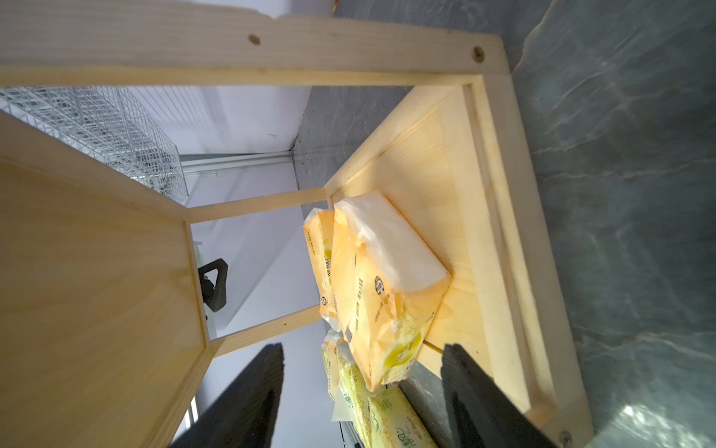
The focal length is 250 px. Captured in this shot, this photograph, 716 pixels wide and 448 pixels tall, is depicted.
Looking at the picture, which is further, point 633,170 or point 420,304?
point 420,304

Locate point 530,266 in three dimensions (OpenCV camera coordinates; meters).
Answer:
(0.076, 0.019, 0.111)

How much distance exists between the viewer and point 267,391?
7.9 centimetres

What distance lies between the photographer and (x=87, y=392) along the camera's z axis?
0.420 ft

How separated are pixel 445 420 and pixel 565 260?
19.2cm

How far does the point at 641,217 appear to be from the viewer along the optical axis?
8.8cm

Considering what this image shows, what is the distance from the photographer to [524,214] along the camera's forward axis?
113 millimetres

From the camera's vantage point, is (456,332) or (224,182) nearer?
(456,332)

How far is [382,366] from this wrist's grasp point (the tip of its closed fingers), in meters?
0.092

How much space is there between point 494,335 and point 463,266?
3.8cm

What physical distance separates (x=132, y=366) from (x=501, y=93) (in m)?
0.262

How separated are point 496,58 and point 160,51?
0.131m

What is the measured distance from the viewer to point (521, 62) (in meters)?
0.114

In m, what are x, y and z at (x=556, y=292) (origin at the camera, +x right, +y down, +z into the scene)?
(0.091, 0.031, 0.115)

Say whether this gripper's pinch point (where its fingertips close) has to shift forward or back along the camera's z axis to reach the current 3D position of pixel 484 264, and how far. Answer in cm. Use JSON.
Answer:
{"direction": "forward", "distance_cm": 2.9}

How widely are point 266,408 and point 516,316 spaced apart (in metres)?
0.108

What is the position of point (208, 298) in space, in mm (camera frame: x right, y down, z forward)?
(-204, 101, 342)

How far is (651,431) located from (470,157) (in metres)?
0.121

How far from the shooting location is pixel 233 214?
12.33 inches

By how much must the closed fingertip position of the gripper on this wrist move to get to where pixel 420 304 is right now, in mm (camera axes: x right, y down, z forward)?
(33, -2, 60)

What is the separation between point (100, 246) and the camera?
0.157 m

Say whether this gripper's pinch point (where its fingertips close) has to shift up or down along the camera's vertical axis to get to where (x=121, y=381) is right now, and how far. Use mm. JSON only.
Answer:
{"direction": "down", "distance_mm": 41}

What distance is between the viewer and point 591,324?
108mm

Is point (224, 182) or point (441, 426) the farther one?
point (224, 182)

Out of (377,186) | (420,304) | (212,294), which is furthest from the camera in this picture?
(212,294)

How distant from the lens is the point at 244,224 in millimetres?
771

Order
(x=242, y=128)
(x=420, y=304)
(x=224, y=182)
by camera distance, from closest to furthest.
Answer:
(x=420, y=304) → (x=242, y=128) → (x=224, y=182)
